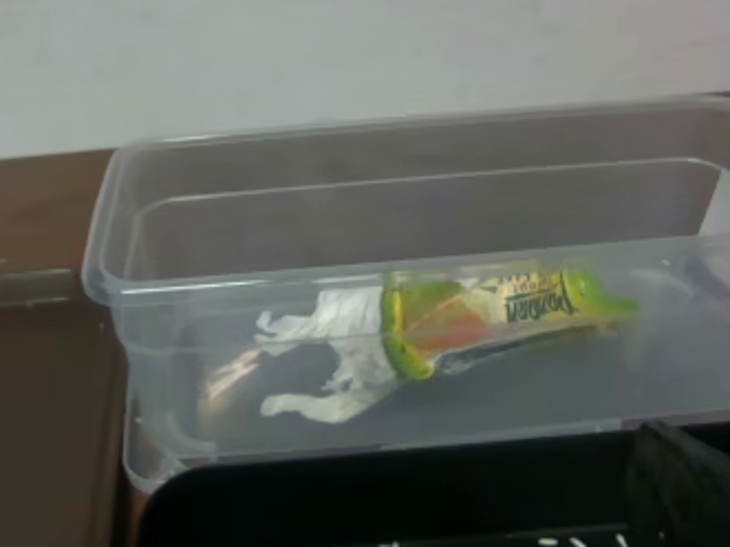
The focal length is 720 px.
From where the picture was taken, point (691, 453) is about 8.8cm away.
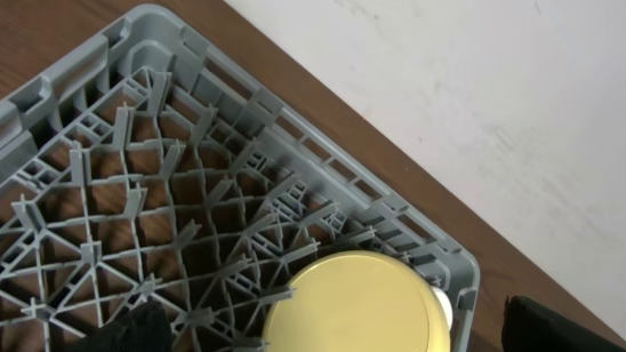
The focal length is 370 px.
From where the picture was taken, the yellow plate @ (356, 322) is about 33.8cm away.
